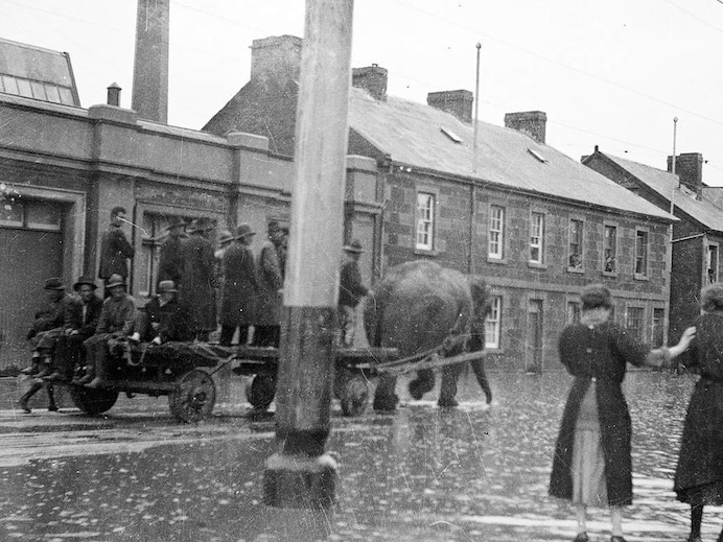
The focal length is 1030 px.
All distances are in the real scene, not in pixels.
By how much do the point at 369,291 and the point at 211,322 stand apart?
2.71 metres

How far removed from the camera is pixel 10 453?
9.09 m

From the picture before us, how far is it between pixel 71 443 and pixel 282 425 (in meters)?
3.70

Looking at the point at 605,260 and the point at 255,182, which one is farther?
the point at 605,260

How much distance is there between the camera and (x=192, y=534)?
249 inches

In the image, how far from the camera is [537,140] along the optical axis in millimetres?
42228

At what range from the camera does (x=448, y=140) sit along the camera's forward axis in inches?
1241

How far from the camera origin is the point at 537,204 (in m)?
29.9

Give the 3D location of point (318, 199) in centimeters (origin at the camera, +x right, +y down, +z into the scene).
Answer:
(-29, -47, 685)

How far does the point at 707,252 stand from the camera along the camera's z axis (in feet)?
137

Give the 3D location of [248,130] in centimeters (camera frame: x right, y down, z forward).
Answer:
(-351, -437, 3204)

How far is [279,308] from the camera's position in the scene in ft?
41.9

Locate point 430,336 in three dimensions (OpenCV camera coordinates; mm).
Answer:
(995, 942, 14769)

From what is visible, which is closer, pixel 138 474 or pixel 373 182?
pixel 138 474

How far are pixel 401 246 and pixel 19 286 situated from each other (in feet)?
33.8

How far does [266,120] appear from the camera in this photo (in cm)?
3161

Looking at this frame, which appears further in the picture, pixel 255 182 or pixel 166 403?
pixel 255 182

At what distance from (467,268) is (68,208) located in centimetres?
1038

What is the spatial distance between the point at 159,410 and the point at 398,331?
11.4ft

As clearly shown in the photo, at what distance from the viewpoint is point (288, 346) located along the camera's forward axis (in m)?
6.92

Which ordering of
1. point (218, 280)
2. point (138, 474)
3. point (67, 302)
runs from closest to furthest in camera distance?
point (138, 474), point (67, 302), point (218, 280)

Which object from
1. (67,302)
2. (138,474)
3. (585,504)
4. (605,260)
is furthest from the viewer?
(605,260)

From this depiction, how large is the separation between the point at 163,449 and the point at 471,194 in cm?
1876
